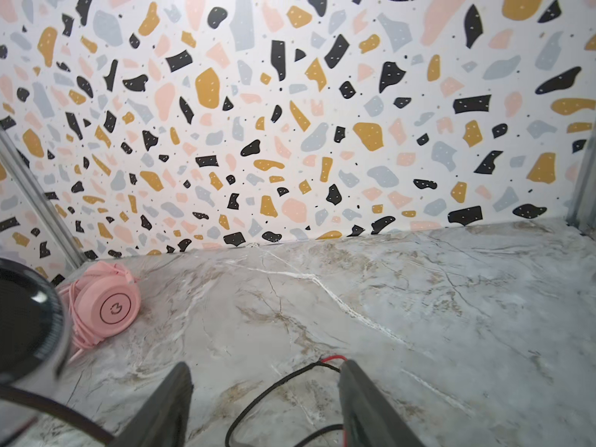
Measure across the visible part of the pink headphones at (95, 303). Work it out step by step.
True span ~ 12.6 cm
Opposite edges: (80, 277), (113, 335)
Span in pixels = sqrt((113 - 80)**2 + (335 - 277)**2) = 67 px
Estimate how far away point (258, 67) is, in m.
0.471
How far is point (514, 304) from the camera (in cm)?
32.9
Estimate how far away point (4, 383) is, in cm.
11.7
